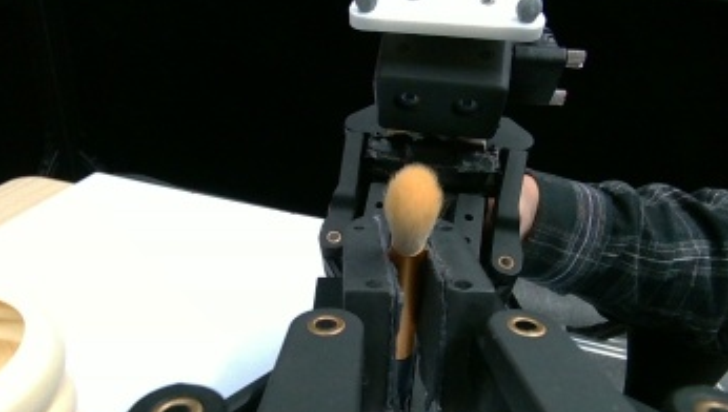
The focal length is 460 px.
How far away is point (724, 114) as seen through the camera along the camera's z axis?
1089 mm

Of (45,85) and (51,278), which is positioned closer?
(51,278)

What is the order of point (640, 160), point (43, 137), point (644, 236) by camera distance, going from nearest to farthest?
point (644, 236)
point (640, 160)
point (43, 137)

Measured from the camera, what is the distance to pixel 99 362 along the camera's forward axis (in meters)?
0.32

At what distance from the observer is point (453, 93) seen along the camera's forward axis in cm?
16.4

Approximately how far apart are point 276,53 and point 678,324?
1.09 meters

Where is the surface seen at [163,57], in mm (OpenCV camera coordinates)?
(-555, -409, 1268)

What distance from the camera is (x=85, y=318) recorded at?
0.35 metres

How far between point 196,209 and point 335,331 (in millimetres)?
486

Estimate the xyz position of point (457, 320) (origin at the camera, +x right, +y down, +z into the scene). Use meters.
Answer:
(0.017, 0.020, 0.080)

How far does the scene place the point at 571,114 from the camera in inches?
45.81

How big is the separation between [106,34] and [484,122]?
1.41 m

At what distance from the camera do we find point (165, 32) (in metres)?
1.24

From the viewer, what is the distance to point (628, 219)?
0.30 meters

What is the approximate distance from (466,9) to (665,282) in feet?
0.83

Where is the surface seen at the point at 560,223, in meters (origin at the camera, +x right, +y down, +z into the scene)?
(0.119, 0.011, 0.278)

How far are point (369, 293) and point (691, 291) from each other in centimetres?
31.1

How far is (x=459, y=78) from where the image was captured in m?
0.16

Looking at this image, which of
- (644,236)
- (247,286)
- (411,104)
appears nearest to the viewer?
(411,104)

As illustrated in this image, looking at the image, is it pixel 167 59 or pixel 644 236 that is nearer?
pixel 644 236

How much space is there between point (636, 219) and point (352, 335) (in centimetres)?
28.9

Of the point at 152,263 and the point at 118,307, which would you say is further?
the point at 152,263

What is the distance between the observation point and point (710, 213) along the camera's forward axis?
30.4cm
